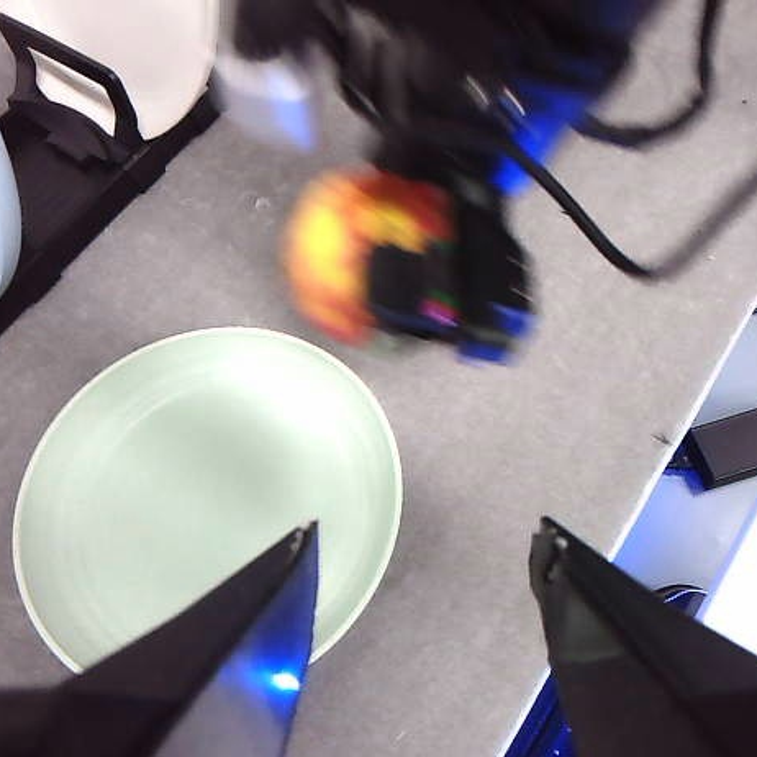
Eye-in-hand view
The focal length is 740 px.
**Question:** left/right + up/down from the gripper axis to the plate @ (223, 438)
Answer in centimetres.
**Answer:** Move the gripper 11.7 centimetres to the left and 10.2 centimetres down.

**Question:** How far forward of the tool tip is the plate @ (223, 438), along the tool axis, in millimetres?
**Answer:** Roughly 277 millimetres ahead of the tips.

